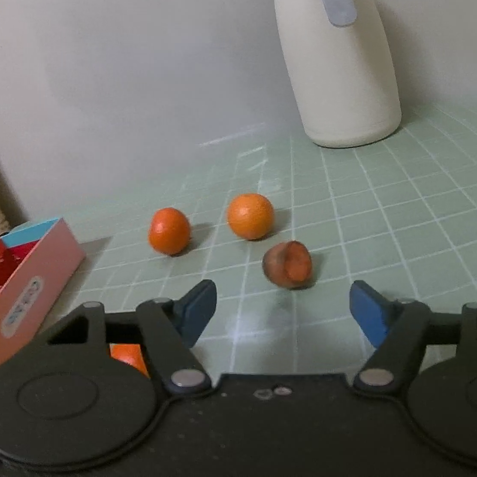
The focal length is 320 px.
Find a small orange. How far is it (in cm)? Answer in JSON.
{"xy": [170, 230], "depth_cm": 25.7}
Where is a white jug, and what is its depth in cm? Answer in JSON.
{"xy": [333, 38], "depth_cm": 28.8}
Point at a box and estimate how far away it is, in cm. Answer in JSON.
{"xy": [28, 267], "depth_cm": 23.2}
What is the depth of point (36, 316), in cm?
22.7
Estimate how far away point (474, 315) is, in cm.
7.7
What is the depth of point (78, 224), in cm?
41.9
